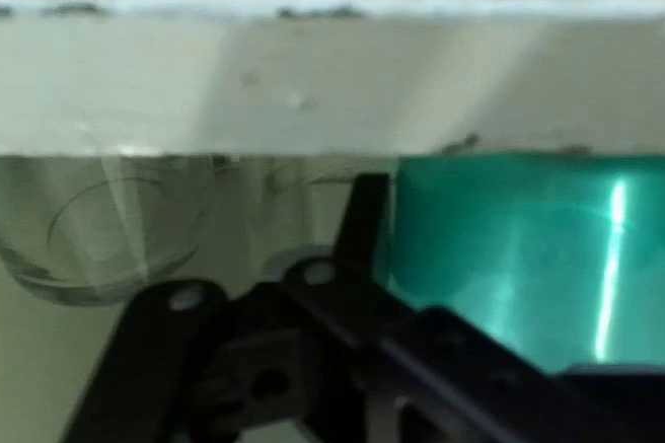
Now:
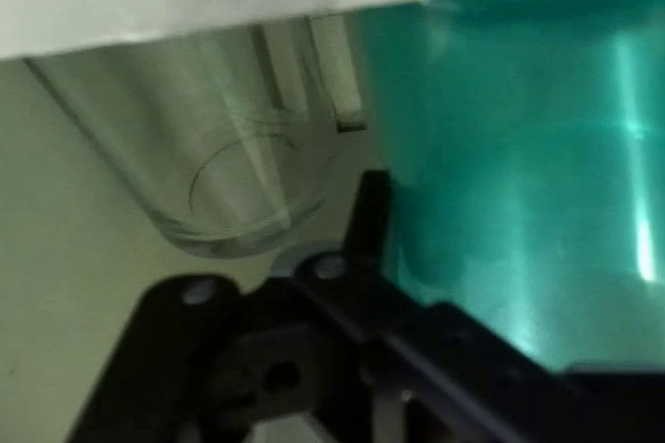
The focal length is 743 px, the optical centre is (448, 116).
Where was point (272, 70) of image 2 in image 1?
hidden
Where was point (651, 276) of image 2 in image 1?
hidden
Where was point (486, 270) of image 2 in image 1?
hidden
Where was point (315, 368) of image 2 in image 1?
on the gripper
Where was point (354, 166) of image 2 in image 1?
[227, 221]
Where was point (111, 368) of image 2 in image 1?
on the gripper
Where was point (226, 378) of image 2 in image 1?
on the gripper
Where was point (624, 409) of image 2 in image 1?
on the gripper
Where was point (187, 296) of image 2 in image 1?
on the gripper
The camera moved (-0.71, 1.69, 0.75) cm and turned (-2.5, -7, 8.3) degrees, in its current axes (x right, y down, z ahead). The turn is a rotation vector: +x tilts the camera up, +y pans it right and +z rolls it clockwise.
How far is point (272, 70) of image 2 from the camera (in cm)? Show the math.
In image 1: hidden, so can't triangulate
Depth by eye ≈ 26.2 cm
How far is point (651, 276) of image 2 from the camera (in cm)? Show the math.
In image 1: hidden, so can't triangulate
Depth by eye ≈ 14.8 cm
